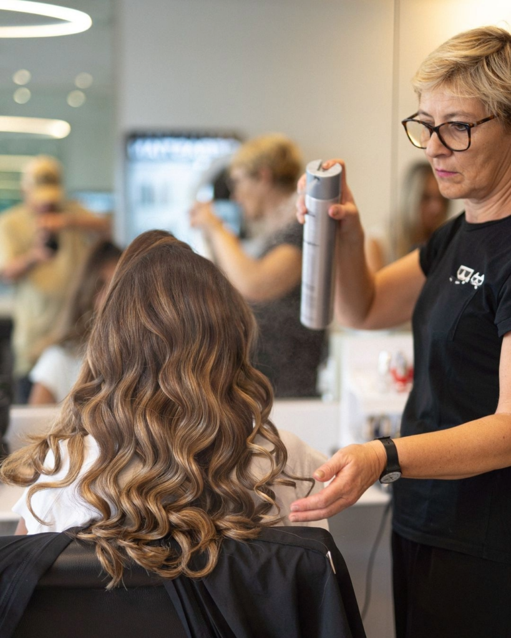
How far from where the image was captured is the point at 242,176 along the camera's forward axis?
1845mm

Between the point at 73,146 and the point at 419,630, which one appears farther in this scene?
the point at 73,146

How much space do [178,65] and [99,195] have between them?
1.31 feet

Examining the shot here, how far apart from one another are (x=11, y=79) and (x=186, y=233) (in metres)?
0.58

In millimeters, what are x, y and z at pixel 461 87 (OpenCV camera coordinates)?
(278, -313, 936)

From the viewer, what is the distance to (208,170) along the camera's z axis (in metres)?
1.85

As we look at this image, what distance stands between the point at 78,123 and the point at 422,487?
4.28ft

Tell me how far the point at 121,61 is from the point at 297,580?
56.4 inches

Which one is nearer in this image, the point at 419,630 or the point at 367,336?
the point at 419,630

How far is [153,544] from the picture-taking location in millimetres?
773

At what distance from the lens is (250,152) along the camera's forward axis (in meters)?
1.82

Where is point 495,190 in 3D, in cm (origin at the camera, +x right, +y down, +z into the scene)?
(35, -19, 101)

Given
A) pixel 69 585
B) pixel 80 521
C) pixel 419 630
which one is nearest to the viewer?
pixel 69 585

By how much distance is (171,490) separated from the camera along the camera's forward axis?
84cm

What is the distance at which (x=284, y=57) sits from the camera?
174cm

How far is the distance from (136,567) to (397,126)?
4.54ft

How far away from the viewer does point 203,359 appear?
0.89 m

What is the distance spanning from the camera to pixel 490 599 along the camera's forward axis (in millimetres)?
1018

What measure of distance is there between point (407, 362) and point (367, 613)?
589mm

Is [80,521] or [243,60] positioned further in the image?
[243,60]

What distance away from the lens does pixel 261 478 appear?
0.89m

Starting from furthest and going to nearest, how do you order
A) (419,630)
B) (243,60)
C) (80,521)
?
(243,60)
(419,630)
(80,521)

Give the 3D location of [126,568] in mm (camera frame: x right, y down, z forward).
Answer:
(-133, 258, 716)
